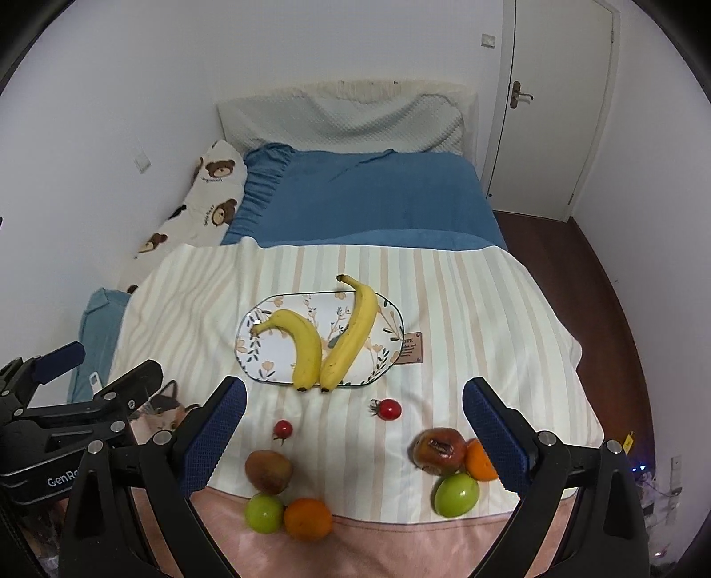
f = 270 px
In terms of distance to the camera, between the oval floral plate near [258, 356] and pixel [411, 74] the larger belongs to pixel [411, 74].
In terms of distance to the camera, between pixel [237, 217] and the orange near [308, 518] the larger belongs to pixel [237, 217].
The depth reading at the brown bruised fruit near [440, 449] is 26.2 cm.
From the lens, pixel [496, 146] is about 135.4 cm away.
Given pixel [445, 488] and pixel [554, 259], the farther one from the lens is pixel [554, 259].
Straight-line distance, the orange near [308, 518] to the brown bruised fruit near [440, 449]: 18.0 cm.
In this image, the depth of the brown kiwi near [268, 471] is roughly 28.2 cm.
